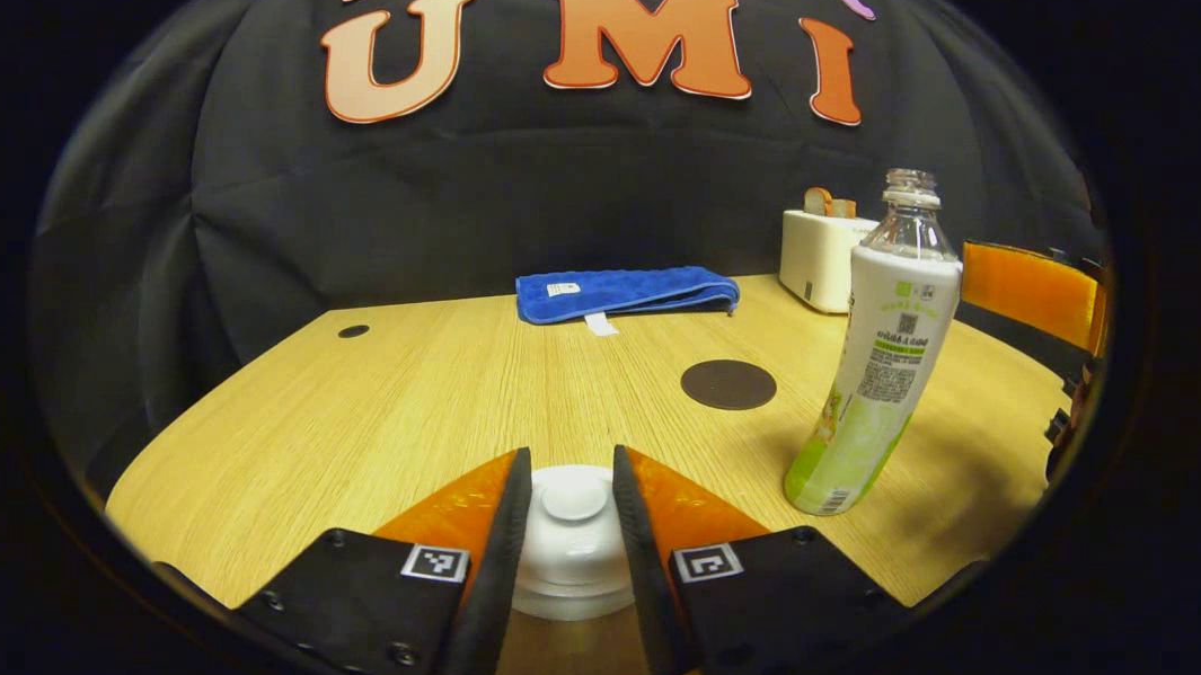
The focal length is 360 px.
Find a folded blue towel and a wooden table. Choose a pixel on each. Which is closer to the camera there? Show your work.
Folded blue towel: at (627, 292), depth ≈ 56.1 cm
Wooden table: at (387, 425), depth ≈ 29.5 cm
Comparison: 29.5 < 56.1
Answer: wooden table
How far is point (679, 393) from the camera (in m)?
0.33
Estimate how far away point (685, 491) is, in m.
0.10
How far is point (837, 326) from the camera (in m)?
0.41
